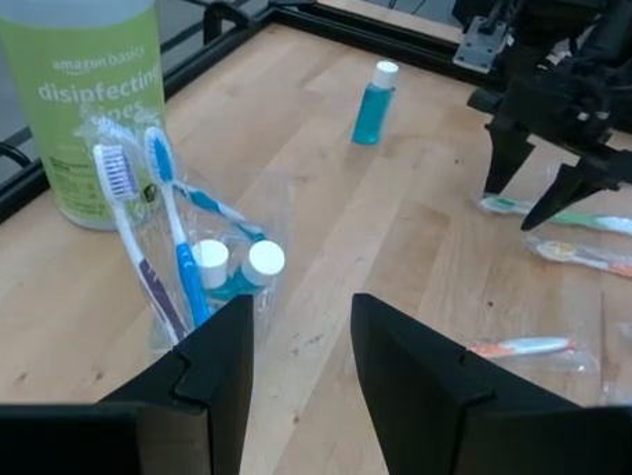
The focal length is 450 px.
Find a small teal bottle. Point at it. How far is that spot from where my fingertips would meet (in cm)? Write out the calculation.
Where the fingertips would meet: pixel (300, 309), depth ≈ 11.0 cm
Small teal bottle: pixel (382, 87), depth ≈ 45.8 cm
Ahead = object depth - fingertip depth = 45.8 - 11.0 = 34.8 cm
Right of the fingertips ≈ 11.7 cm
Down from the fingertips ≈ -16.6 cm
Distance = √(ahead² + right² + down²) = √(34.8² + 11.7² + (-16.6)²) = 40.3 cm
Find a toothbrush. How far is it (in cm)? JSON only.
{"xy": [109, 155], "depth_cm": 22.7}
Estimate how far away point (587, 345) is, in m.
0.35
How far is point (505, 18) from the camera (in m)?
0.68
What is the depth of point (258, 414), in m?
0.30
